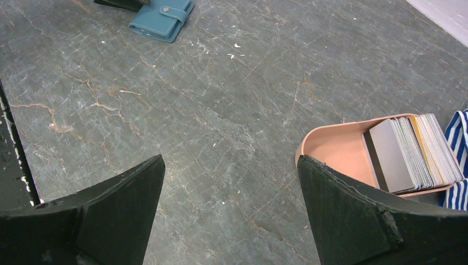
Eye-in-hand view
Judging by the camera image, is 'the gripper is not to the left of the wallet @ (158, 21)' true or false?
true
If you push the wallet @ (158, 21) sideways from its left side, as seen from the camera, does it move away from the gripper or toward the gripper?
toward the gripper
